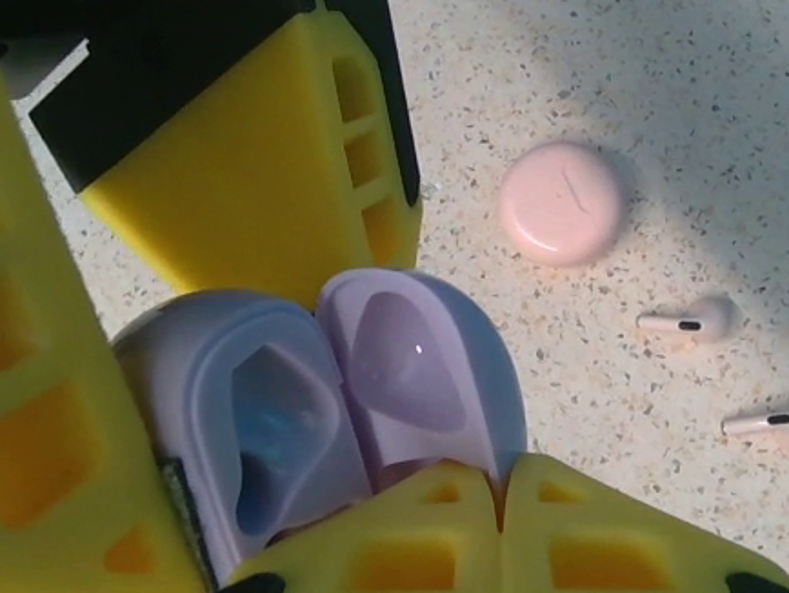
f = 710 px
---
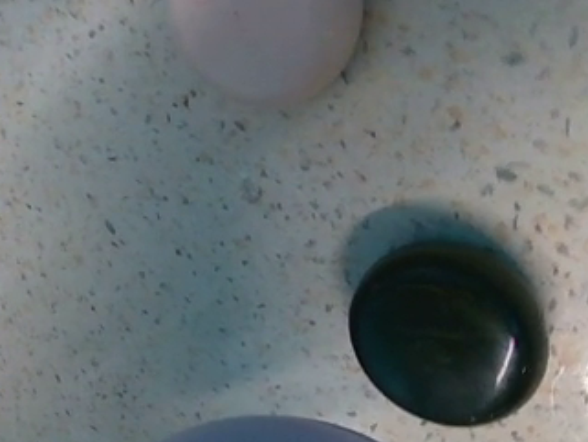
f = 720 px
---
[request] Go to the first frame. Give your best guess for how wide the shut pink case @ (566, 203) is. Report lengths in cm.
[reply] Measured across, the shut pink case @ (566, 203) comes to 4.7 centimeters.
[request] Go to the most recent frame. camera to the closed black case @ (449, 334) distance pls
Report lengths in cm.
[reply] The depth of the closed black case @ (449, 334) is 16.9 centimeters.
